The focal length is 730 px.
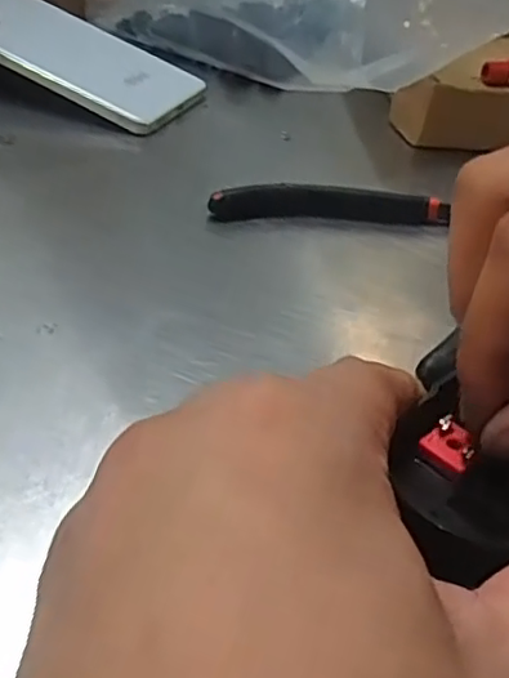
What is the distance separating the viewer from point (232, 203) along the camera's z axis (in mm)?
314

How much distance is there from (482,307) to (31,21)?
0.35 meters

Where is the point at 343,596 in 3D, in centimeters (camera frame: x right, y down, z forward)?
(1.2, 3.4, 9.9)

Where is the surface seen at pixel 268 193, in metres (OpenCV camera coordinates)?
(0.006, -0.063, 0.318)

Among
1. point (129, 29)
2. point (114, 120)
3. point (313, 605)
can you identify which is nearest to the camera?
point (313, 605)

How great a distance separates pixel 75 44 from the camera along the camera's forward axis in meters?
0.41

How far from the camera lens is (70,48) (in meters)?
0.41

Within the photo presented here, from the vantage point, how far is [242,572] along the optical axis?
98 millimetres

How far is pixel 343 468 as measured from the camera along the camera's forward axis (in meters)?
0.11

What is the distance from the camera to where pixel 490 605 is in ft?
0.40

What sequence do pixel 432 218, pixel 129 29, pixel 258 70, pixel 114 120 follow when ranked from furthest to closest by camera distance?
1. pixel 129 29
2. pixel 258 70
3. pixel 114 120
4. pixel 432 218

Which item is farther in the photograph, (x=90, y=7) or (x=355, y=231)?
(x=90, y=7)

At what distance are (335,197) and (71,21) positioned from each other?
8.58 inches

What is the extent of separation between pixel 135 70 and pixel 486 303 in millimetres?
309

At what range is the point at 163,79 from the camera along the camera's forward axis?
0.41 meters

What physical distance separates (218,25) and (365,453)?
1.232ft

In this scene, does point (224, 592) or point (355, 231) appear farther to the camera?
point (355, 231)

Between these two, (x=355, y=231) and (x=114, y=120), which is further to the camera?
(x=114, y=120)

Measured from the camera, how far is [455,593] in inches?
4.72

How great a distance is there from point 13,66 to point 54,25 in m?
0.06

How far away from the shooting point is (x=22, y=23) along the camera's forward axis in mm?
405

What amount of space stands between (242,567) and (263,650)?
1.1cm

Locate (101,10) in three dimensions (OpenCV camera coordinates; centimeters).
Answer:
(-10.6, -22.6, 49.7)
